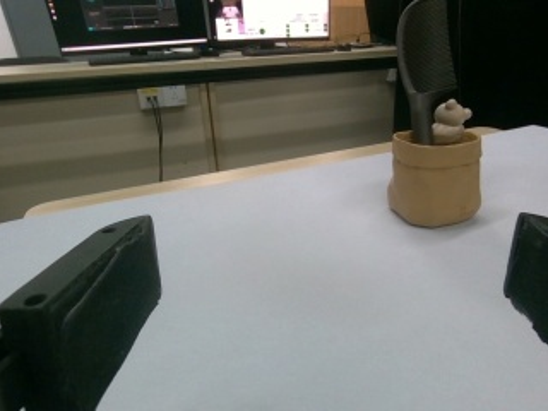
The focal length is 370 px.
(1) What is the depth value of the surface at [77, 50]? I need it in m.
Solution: 1.590 meters.
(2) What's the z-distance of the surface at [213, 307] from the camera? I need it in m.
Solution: 0.255 meters.
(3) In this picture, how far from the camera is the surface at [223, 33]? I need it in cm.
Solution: 171.9 centimeters.
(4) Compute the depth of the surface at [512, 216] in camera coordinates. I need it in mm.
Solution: 344 millimeters.
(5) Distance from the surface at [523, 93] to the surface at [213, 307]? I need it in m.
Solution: 1.117 meters.
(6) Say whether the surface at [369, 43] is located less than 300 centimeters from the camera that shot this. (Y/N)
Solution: Y.
